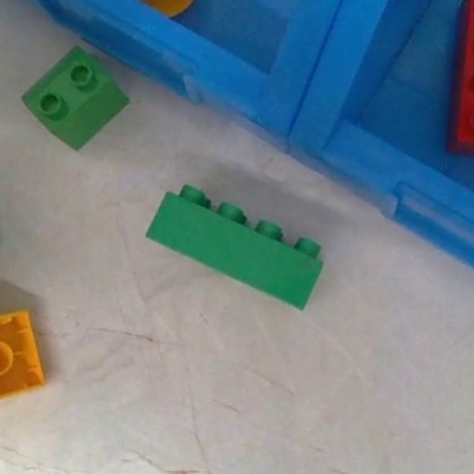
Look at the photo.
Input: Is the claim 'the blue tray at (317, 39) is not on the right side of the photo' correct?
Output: no
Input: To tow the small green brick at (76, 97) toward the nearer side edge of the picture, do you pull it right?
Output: no
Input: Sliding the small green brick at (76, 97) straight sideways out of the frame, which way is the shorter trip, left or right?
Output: left
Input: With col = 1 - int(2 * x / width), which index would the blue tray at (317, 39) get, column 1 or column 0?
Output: column 0
